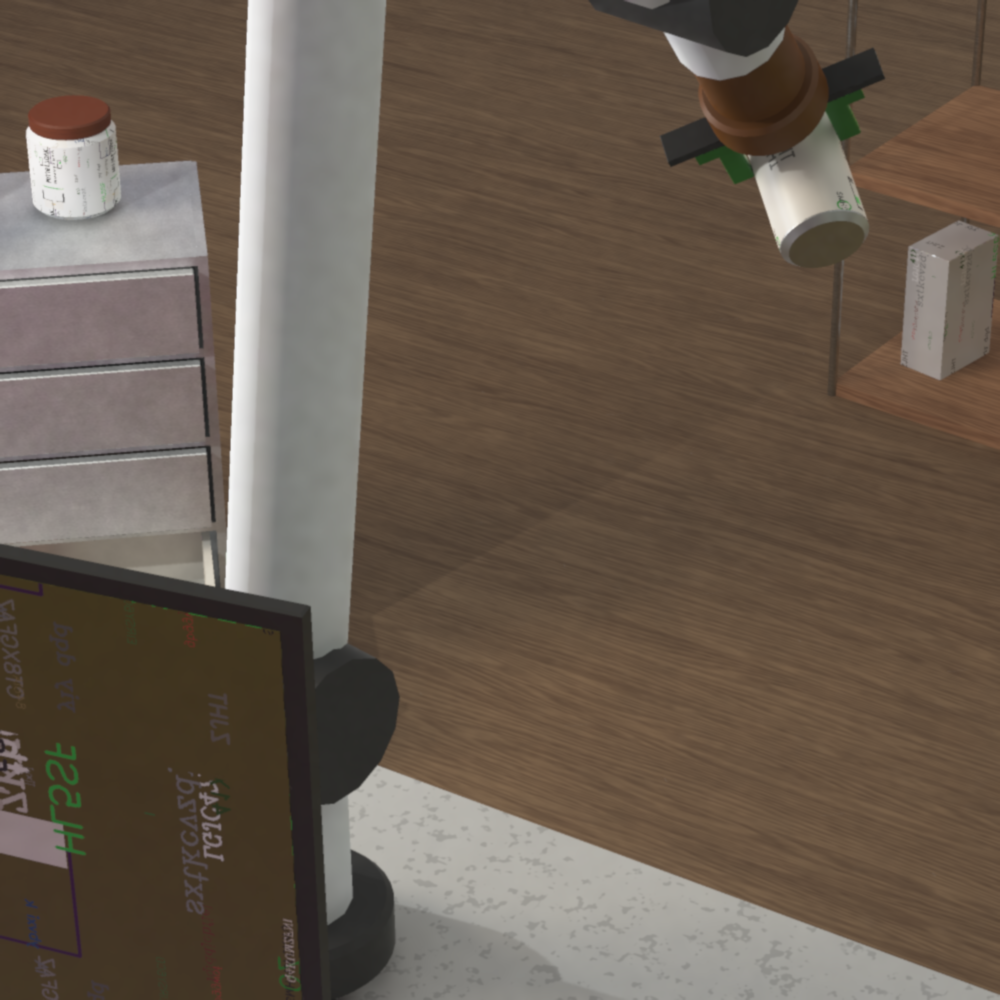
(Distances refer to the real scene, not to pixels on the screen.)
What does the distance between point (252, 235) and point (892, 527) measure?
6.523 feet

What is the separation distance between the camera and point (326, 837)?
1.563m

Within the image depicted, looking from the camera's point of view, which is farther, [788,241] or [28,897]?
[788,241]

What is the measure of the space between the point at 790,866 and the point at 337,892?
1.265m

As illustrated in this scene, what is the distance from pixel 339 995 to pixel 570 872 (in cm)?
16.9

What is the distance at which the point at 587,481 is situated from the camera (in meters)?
3.409

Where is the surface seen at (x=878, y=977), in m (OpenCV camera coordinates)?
(0.206, 0.259, 1.603)

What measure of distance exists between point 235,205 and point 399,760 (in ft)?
4.341

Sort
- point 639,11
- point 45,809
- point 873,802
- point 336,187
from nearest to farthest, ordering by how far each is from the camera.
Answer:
point 45,809 → point 336,187 → point 639,11 → point 873,802

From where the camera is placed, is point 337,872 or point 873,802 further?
point 873,802

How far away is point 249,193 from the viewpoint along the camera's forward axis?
4.618 feet

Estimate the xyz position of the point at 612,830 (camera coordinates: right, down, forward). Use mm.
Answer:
(108, 318, 2843)

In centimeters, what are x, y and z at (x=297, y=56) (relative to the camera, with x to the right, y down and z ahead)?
(-9.3, -20.5, 136.3)

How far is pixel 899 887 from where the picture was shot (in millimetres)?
2763

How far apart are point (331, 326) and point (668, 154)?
1.118 feet

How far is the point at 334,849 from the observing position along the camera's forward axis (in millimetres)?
1572

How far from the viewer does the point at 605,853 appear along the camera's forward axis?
1.699 metres

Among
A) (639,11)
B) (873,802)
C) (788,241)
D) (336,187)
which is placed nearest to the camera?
(336,187)

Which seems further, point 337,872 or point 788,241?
point 788,241

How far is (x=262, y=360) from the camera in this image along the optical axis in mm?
1434

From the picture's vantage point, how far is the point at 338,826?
5.145 feet

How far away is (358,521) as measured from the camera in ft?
10.952

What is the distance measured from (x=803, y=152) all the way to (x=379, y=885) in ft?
1.582
